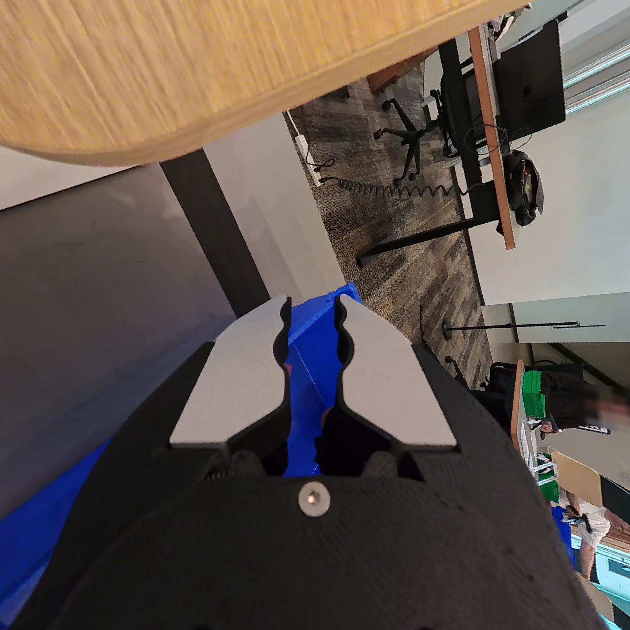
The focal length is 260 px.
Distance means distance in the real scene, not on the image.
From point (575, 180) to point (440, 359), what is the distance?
258.3cm

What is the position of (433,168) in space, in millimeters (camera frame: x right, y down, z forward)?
(1406, -1735, 3124)

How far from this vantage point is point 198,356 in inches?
3.45

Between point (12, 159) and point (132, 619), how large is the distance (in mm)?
239

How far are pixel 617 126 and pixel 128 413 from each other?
447.0 cm

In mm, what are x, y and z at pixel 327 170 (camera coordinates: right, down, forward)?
(79, -878, 1605)

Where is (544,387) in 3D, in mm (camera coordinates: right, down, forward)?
(1813, 571, 2085)

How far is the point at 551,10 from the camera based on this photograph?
2.268 meters

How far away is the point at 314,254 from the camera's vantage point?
0.354 m

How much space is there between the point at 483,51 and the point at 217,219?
129.2 cm

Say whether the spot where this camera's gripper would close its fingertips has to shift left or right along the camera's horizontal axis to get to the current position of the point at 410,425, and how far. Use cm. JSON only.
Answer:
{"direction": "right", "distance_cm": 2.5}

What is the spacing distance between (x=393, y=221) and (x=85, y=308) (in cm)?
231.4

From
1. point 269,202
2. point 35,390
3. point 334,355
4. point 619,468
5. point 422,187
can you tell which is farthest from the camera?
point 619,468

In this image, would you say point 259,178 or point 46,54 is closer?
point 46,54

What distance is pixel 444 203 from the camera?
3.305 metres

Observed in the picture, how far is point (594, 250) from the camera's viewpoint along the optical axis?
10.413 feet

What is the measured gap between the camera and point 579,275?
336.6 centimetres

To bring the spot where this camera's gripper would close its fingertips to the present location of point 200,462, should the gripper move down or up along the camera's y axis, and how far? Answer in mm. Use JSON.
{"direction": "down", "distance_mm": 41}

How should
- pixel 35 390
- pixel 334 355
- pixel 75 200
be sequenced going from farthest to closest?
pixel 334 355 → pixel 75 200 → pixel 35 390

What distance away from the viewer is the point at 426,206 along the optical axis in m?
2.844

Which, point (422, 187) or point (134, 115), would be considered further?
point (422, 187)

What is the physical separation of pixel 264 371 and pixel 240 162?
0.901ft

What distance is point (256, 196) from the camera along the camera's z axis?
29.2 centimetres

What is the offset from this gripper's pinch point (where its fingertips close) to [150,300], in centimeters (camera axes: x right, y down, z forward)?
(-12.9, -0.3, 6.4)

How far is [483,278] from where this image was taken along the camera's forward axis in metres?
4.019

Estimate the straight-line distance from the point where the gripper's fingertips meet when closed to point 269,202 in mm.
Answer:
208

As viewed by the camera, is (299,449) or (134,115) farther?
(299,449)
